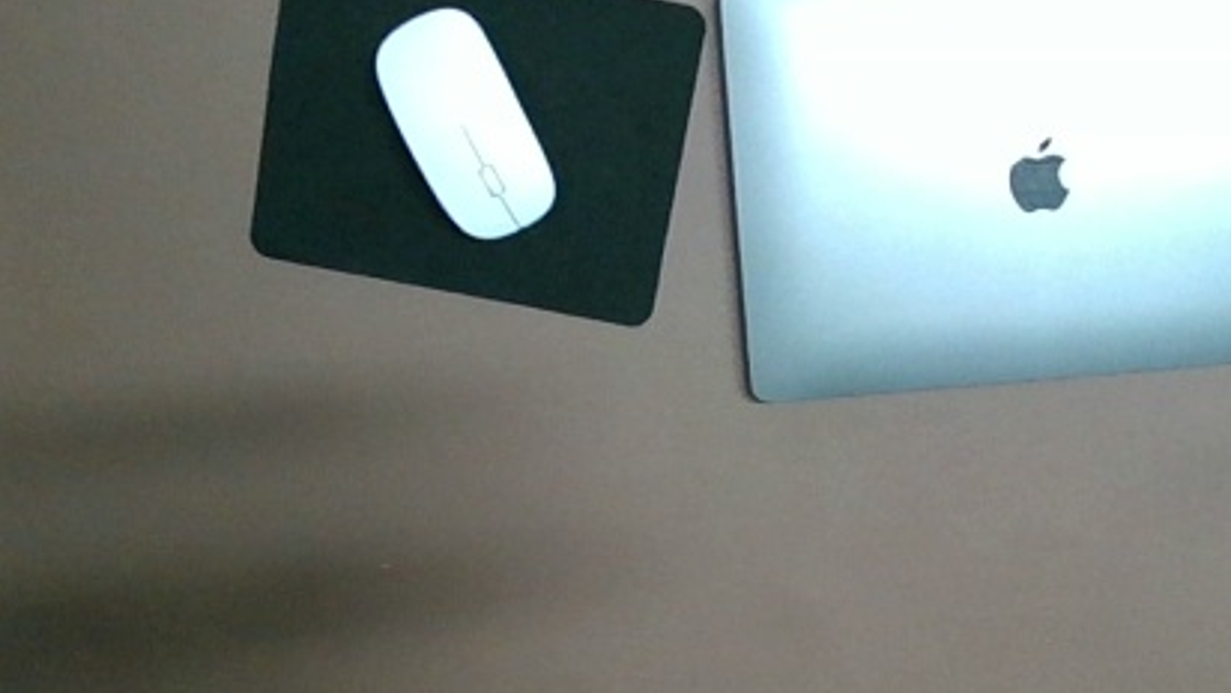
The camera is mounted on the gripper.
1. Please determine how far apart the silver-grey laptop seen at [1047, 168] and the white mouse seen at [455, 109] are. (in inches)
Approximately 11.5 inches
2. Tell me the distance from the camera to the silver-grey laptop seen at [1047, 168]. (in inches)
Approximately 22.9 inches
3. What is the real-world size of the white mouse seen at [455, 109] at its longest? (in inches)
Approximately 4.3 inches
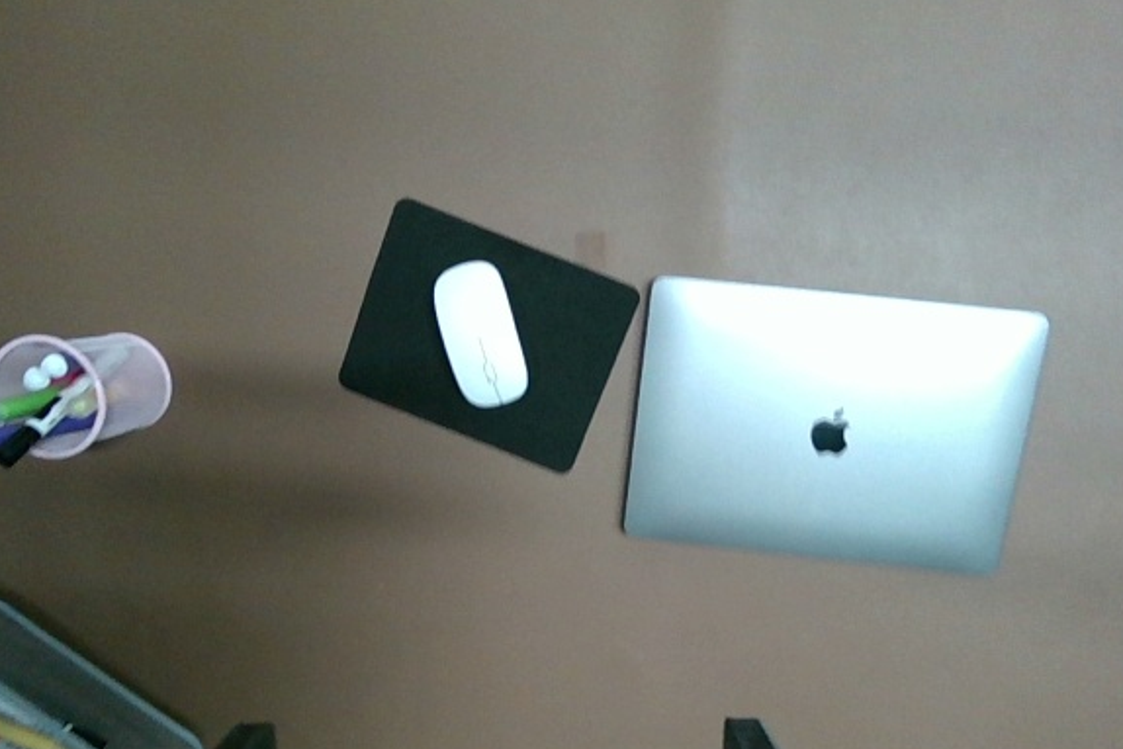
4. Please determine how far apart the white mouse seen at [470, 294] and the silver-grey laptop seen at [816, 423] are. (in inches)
Approximately 11.4 inches
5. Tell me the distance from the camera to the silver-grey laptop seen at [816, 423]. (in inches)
Approximately 23.5 inches
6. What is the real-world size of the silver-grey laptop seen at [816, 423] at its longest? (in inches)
Approximately 11.8 inches
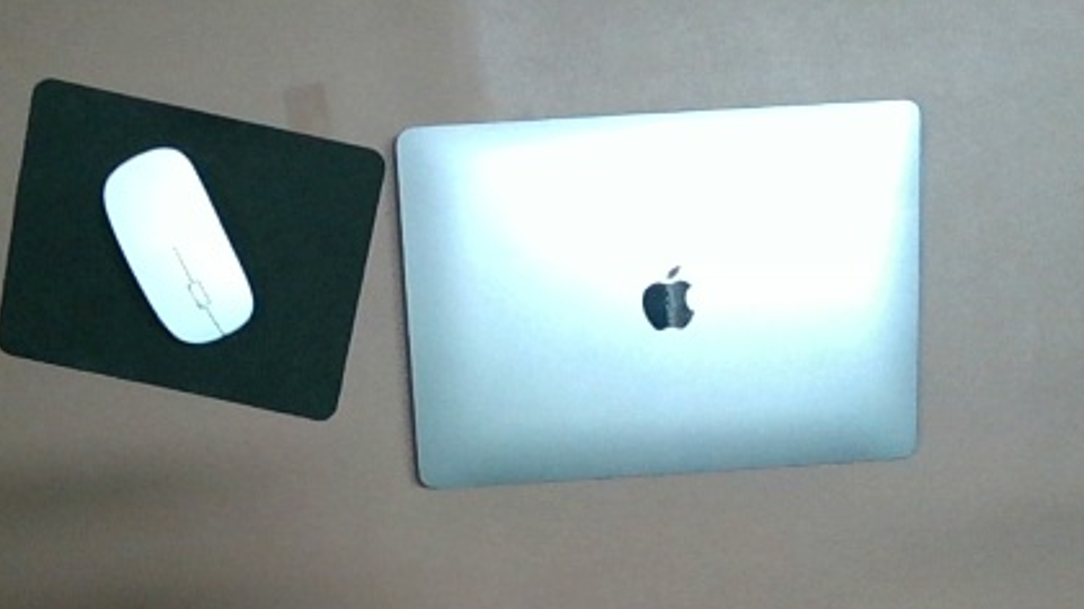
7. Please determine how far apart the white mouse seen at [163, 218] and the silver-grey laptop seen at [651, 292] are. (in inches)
Approximately 11.1 inches
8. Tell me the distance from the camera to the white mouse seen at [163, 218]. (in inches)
Approximately 22.1 inches
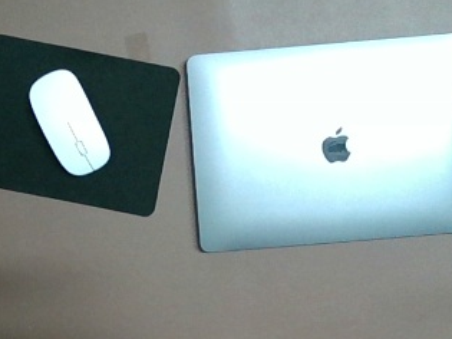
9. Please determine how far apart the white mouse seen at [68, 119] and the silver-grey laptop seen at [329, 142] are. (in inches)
Approximately 11.0 inches
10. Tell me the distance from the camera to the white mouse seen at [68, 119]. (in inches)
Approximately 22.9 inches
